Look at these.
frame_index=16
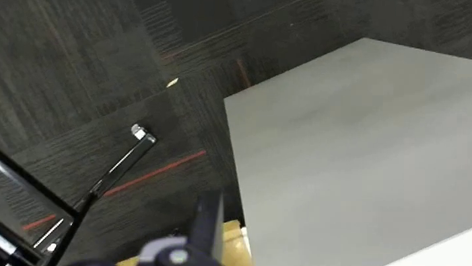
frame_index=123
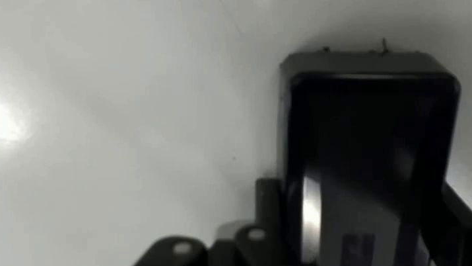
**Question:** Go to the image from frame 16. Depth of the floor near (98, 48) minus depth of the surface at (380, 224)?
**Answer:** The floor near (98, 48) is 0.90 m farther back.

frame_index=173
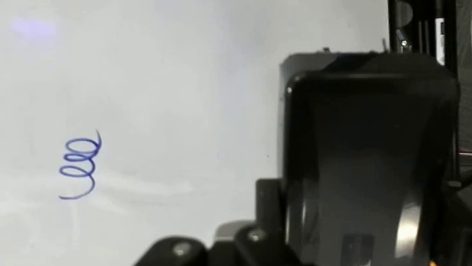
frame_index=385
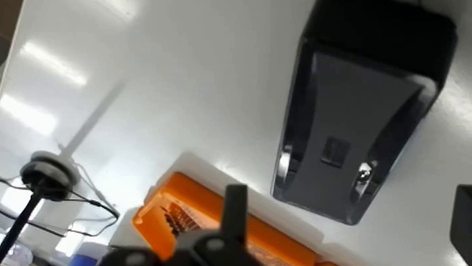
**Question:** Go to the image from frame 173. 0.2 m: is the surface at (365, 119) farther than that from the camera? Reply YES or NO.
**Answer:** NO.

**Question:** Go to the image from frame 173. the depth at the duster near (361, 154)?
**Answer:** Depth: 0.14 m.

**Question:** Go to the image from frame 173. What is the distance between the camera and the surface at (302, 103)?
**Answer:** Looks like 0.13 m.

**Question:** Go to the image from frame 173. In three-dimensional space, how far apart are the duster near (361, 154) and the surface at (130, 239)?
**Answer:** ~0.33 m

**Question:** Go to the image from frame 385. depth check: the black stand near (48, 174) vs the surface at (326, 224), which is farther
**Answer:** The black stand near (48, 174) lies farther out.

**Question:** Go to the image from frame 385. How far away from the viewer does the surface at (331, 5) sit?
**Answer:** Depth: 0.16 m.

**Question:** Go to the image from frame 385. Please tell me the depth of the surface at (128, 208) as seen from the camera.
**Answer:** The surface at (128, 208) sits about 0.44 m away.

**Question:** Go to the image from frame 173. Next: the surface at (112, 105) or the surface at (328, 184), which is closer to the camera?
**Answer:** The nearer one is the surface at (328, 184).

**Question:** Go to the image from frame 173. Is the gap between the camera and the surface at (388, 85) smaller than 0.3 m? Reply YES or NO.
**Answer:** YES.

